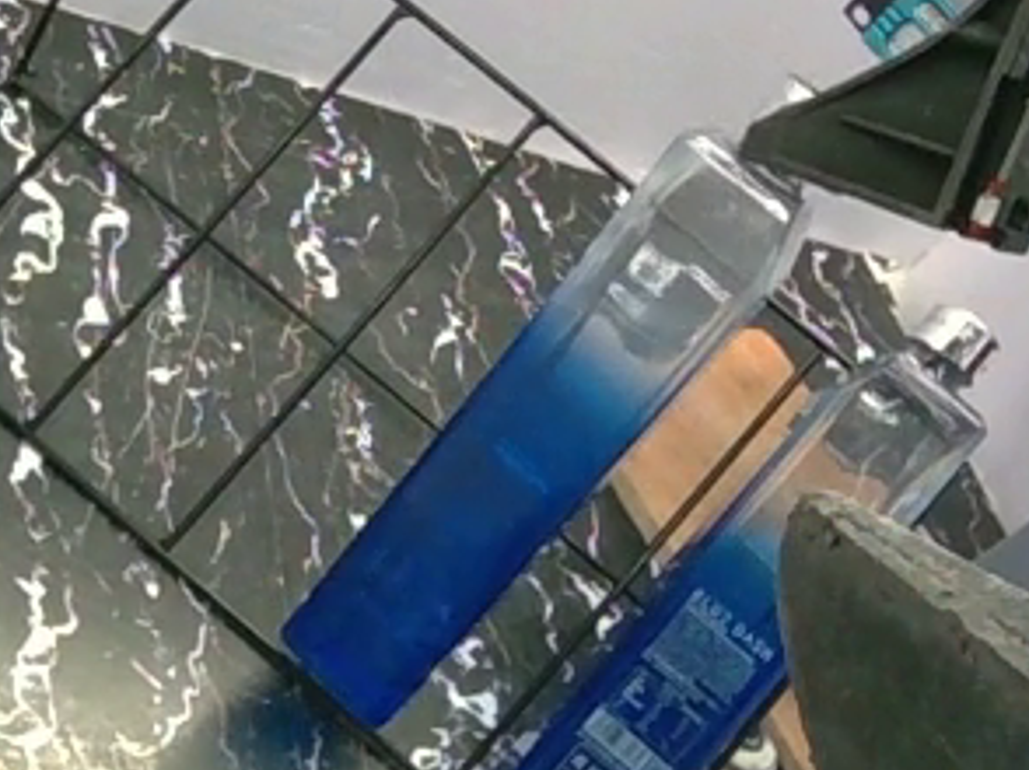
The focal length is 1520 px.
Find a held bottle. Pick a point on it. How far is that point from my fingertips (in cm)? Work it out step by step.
Where the fingertips would meet: at (322, 521), depth ≈ 14.9 cm
Held bottle: at (537, 418), depth ≈ 58.3 cm
Ahead = object depth - fingertip depth = 58.3 - 14.9 = 43.4 cm
Right of the fingertips ≈ 7.6 cm
Down from the fingertips ≈ 1.2 cm
Straight-line distance = √(ahead² + right² + down²) = √(43.4² + 7.6² + 1.2²) = 44.1 cm
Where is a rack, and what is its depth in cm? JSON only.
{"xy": [187, 190], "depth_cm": 88.5}
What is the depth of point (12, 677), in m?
0.626
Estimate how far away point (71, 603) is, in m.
0.662
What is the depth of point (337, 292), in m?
0.889
